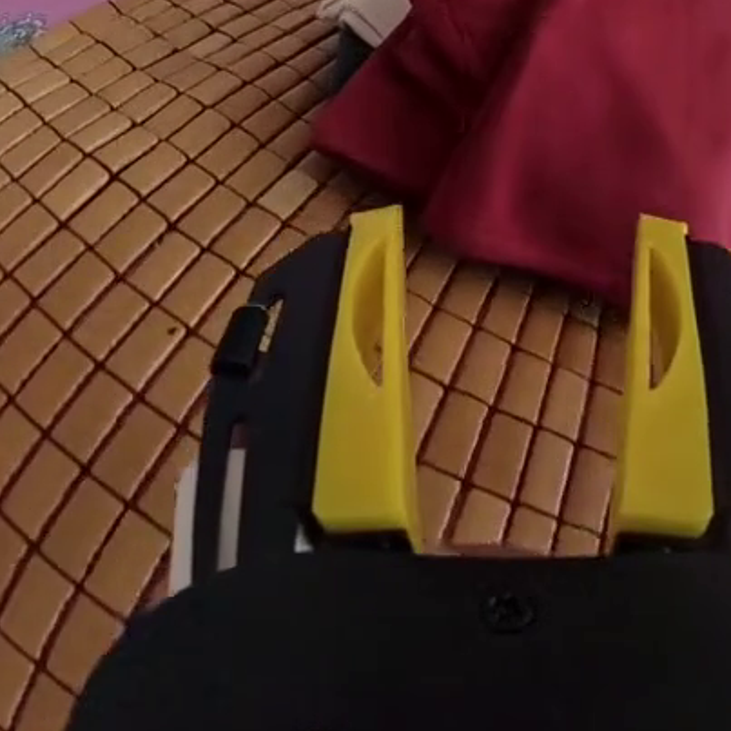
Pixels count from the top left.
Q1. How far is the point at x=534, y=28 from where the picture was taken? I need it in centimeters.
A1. That's 23 cm.

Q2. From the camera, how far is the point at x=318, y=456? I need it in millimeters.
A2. Maybe 79 mm.

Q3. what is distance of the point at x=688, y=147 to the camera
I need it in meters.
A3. Approximately 0.24 m.

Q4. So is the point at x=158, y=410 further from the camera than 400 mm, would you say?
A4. no

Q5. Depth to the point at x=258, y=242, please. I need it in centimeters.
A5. Its depth is about 26 cm.

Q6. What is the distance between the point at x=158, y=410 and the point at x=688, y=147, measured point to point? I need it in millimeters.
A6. Around 315 mm, point to point.

